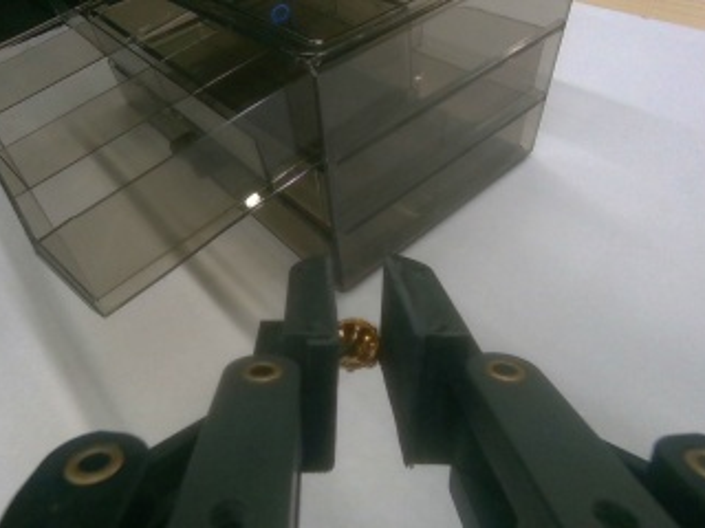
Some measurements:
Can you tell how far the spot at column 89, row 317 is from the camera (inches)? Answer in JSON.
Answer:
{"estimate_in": 8.3}
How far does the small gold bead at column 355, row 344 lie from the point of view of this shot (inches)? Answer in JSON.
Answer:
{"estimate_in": 3.5}
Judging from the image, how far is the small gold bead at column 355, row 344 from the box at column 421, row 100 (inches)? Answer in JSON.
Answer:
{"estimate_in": 4.4}
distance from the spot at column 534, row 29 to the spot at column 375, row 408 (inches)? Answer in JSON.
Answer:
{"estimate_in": 6.3}
